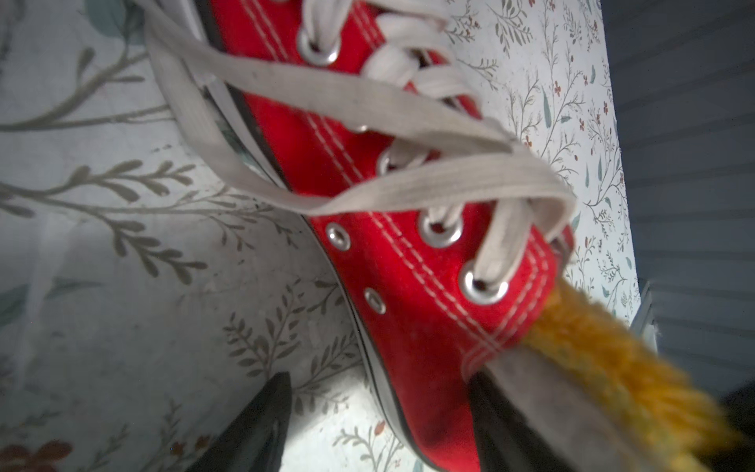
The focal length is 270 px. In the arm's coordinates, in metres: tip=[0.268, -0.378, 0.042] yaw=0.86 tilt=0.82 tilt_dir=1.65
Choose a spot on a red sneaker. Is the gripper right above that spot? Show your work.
Red sneaker: pixel (365, 63)
Spot straight below the gripper: (342, 363)
Offset right in the picture ≈ -0.025 m (measured in the arm's xy plane; from this camera angle, the point appears right of the landing spot)
Offset up in the picture ≈ 0.086 m
Picture right, in the arm's axes = (cos(yaw), sin(yaw)) = (cos(0.86), sin(0.86)) = (0.652, 0.758)
Picture up, in the arm's axes = (-sin(yaw), cos(yaw)) = (-0.758, 0.652)
Move = offset right · picture right + offset up · picture up = -0.025 · (0.652, 0.758) + 0.086 · (-0.758, 0.652) = (-0.081, 0.037) m
Goal = tip + move = (0.268, -0.378) + (-0.081, 0.037) = (0.187, -0.341) m
Length of the move = √((-0.081)² + 0.037²) = 0.089 m
Lined up (within 0.02 m)? 0.089 ≥ 0.02, so no
